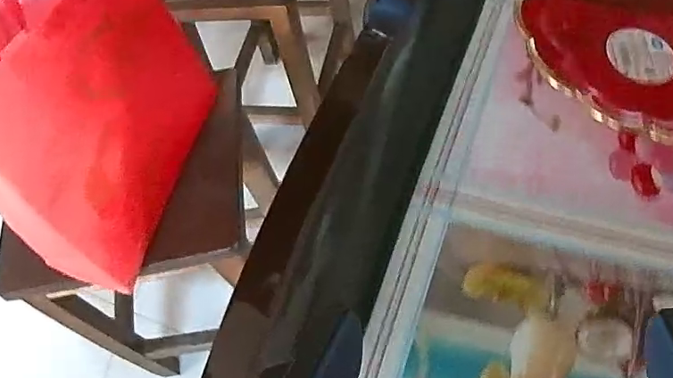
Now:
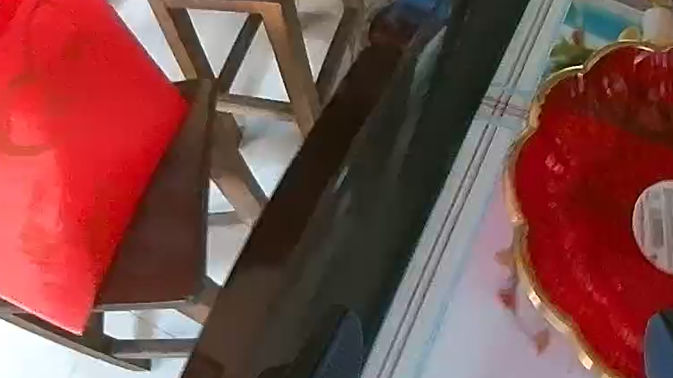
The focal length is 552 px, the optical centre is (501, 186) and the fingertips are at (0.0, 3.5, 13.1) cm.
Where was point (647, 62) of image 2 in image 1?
out of view
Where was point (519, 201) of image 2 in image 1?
[529, 32]
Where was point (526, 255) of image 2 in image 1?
[541, 60]
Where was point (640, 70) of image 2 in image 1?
out of view
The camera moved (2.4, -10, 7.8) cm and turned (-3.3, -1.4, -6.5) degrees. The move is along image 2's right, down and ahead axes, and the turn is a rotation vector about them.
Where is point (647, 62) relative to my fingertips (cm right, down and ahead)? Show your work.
Match in image 1: out of view, so can't triangulate
Depth by eye ≈ 23.2 cm
Right of the camera ≈ 6.4 cm
Down from the camera ≈ -5.4 cm
Offset = (right, down, depth) - fingertips = (6.4, -5.4, 23.2) - (0.0, 3.5, 13.1) = (6.4, -8.9, 10.1) cm
Between the fingers? no
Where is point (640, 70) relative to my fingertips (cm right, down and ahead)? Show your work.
Match in image 1: out of view, so can't triangulate
Depth by eye ≈ 23.2 cm
Right of the camera ≈ 6.1 cm
Down from the camera ≈ -5.1 cm
Offset = (right, down, depth) - fingertips = (6.1, -5.1, 23.2) - (0.0, 3.5, 13.1) = (6.1, -8.6, 10.1) cm
Between the fingers? no
